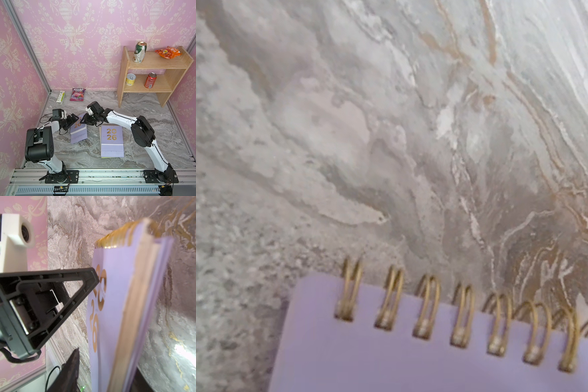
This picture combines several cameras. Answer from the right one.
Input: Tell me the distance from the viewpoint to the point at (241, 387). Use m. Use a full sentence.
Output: The point at (241, 387) sits 0.098 m from the camera.
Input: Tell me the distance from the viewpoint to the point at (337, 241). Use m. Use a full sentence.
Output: The point at (337, 241) sits 0.112 m from the camera.
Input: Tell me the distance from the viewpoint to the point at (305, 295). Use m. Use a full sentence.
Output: The point at (305, 295) sits 0.097 m from the camera.
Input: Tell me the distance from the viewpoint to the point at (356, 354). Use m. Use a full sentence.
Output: The point at (356, 354) sits 0.094 m from the camera.
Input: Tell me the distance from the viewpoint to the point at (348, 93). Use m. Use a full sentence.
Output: The point at (348, 93) sits 0.115 m from the camera.
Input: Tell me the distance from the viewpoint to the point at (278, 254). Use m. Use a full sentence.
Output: The point at (278, 254) sits 0.104 m from the camera.
